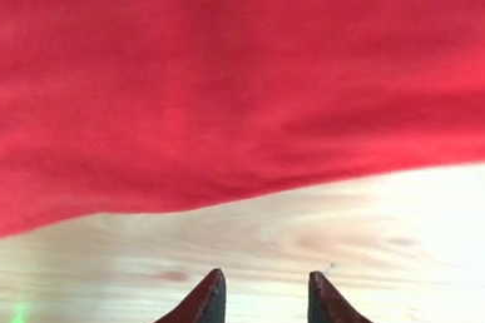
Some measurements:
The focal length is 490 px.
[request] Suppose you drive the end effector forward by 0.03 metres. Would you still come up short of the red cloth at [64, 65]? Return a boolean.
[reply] True
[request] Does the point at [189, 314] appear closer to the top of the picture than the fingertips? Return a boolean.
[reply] False.
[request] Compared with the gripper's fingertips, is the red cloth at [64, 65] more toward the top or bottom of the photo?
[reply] Top.
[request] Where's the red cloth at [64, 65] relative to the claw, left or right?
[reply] Left.
